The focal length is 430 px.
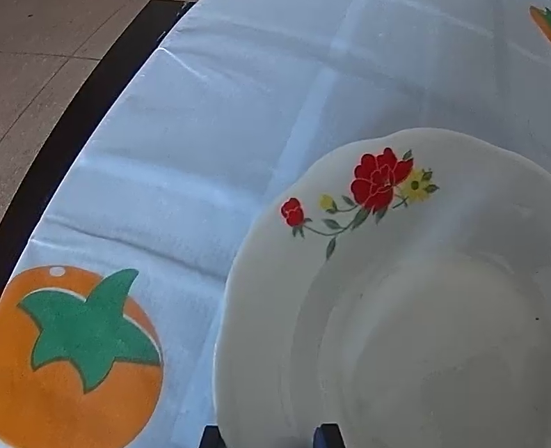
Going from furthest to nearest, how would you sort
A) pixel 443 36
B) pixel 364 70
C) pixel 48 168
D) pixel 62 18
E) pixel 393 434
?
pixel 62 18, pixel 48 168, pixel 443 36, pixel 364 70, pixel 393 434

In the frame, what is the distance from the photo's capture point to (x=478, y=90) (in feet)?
0.77

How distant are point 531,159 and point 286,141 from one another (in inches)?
5.42

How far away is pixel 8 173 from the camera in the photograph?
1.21 metres

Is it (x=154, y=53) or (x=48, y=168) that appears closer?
(x=154, y=53)

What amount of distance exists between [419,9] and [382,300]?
0.769 ft

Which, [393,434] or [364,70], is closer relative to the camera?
[393,434]

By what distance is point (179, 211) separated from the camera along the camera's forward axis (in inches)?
6.99

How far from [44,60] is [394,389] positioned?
72.07 inches

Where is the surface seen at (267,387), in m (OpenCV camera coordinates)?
(-0.002, 0.047, 0.118)

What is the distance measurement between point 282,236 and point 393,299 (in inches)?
2.01

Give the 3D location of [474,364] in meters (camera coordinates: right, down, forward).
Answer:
(0.078, 0.050, 0.146)

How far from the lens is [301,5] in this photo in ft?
0.86

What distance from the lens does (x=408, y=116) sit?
0.704 ft

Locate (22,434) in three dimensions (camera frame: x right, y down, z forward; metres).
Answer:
(-0.098, 0.075, 0.128)

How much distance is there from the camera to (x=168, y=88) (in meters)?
0.21

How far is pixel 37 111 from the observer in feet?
4.42

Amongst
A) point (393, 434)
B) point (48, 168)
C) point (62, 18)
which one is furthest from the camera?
point (62, 18)

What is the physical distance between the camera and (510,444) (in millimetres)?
130

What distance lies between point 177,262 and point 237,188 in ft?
0.14

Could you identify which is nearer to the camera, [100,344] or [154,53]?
[100,344]

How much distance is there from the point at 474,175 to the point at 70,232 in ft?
0.56

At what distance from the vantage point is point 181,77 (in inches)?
8.64
